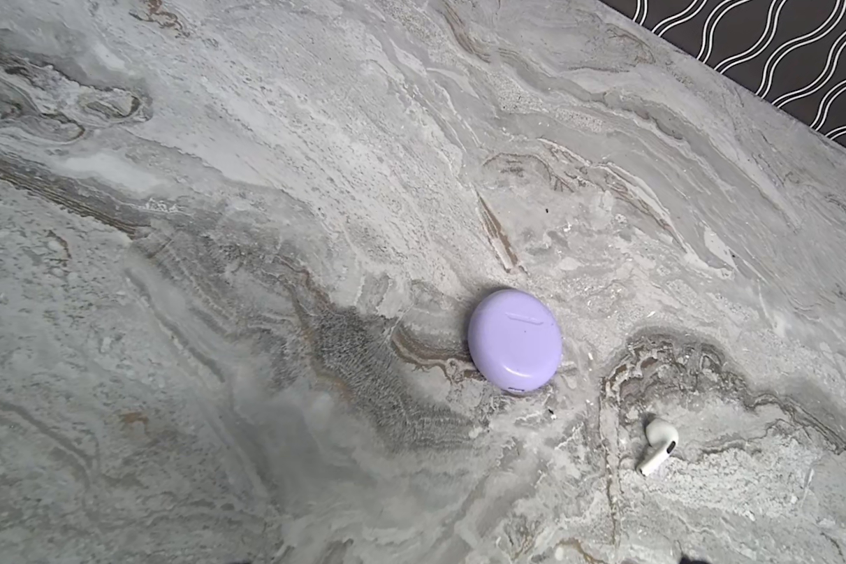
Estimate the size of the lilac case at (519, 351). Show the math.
True span ≈ 5.0 cm
Edges: (491, 294), (538, 389)
Span in the image = √((538 - 491)² + (389 - 294)²) = 106 px
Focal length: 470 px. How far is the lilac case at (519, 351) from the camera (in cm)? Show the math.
Depth = focal length × true span / span in the image = 470 × 5.0 / 106 = 22.2 cm
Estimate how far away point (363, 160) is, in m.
0.261
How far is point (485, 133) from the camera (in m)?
0.307
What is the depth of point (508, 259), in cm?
27.3
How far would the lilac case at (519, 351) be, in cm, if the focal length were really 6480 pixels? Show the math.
Depth = focal length × true span / span in the image = 6480 × 5.0 / 106 = 305.7 cm
